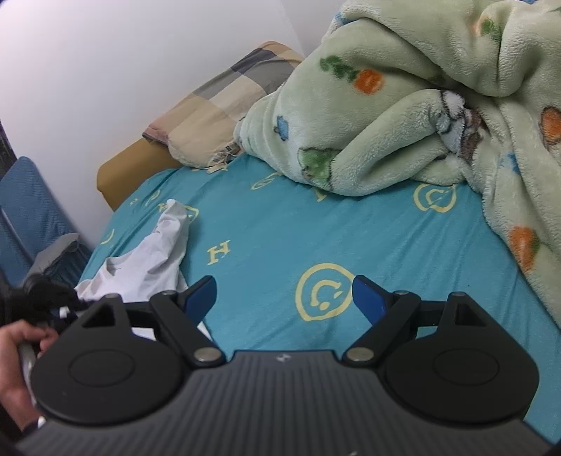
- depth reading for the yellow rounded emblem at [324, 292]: 0.279 m
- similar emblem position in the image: [435, 197]
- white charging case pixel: Not in the image
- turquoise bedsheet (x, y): [316, 246]
